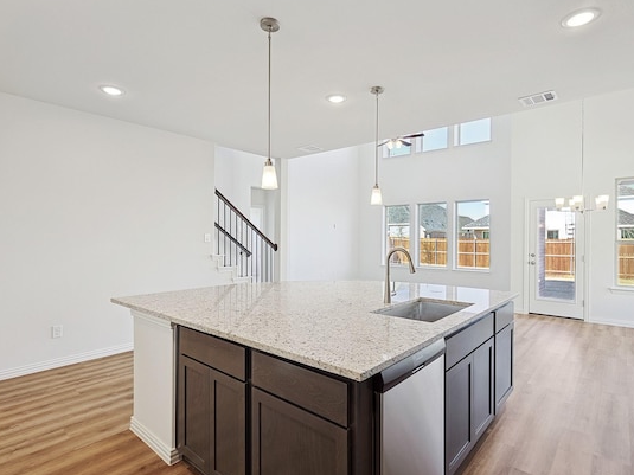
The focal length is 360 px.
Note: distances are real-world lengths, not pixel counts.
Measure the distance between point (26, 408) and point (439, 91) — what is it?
414 centimetres

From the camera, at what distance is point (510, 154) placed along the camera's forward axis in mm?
6466

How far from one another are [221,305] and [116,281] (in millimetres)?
2419

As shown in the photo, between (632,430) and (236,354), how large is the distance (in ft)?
9.04

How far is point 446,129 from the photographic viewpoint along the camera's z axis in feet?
24.6

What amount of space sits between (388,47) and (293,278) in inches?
219

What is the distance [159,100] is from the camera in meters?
3.38

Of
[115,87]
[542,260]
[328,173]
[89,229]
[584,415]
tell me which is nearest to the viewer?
[584,415]

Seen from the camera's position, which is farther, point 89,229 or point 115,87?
point 89,229

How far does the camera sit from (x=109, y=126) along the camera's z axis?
396 cm

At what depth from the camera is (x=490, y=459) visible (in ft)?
6.95

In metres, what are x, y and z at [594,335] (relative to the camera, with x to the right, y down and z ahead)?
(3.76, 1.33, 4.74)

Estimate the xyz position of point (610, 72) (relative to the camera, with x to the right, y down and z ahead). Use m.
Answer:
(2.21, -1.24, 2.64)

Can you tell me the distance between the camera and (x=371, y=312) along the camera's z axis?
2.05 meters

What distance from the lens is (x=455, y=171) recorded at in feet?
24.1

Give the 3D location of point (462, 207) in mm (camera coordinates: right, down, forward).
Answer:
(3035, -612, 7371)

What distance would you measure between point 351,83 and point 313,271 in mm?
5426

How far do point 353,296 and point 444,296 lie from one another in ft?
2.16

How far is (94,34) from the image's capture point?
7.56 ft

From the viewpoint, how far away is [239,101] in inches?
133

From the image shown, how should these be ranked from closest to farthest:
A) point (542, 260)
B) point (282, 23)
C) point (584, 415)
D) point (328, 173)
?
point (282, 23)
point (584, 415)
point (542, 260)
point (328, 173)

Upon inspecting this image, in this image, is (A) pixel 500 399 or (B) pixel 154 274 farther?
(B) pixel 154 274

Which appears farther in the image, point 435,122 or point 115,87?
point 435,122
